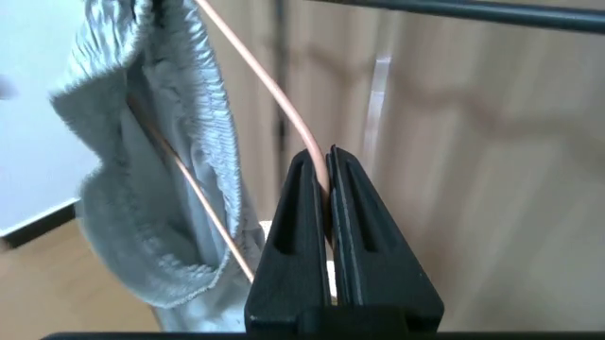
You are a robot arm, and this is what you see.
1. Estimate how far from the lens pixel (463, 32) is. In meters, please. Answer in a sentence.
From the lens, pixel (463, 32) is about 0.580 meters away.
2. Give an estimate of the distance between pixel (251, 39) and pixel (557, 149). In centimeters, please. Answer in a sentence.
The distance of pixel (251, 39) from pixel (557, 149) is about 74.4 centimeters.
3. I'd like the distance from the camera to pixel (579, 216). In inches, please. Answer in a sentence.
Pixel (579, 216) sits 24.5 inches from the camera.
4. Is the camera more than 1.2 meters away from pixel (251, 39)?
Nope
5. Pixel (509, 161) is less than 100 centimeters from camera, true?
Yep
